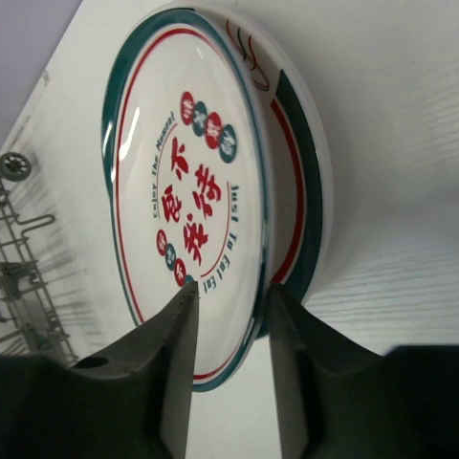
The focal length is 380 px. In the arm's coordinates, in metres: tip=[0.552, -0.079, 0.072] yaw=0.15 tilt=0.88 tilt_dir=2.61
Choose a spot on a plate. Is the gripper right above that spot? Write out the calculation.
Plate: at (187, 166)
Spot straight below the gripper: (334, 238)
Offset right in the picture ≈ -0.076 m
Offset up in the picture ≈ 0.036 m
Picture right, in the arm's axes = (cos(yaw), sin(yaw)) = (cos(0.15), sin(0.15)) = (0.989, 0.149)
Picture up, in the arm's axes = (-sin(yaw), cos(yaw)) = (-0.149, 0.989)
Move = offset right · picture right + offset up · picture up = -0.076 · (0.989, 0.149) + 0.036 · (-0.149, 0.989) = (-0.081, 0.024) m
Target = tip + move = (0.552, -0.079) + (-0.081, 0.024) = (0.471, -0.055) m
Length of the move = √((-0.081)² + 0.024²) = 0.084 m
Lined up (within 0.02 m)? 0.084 ≥ 0.02, so no
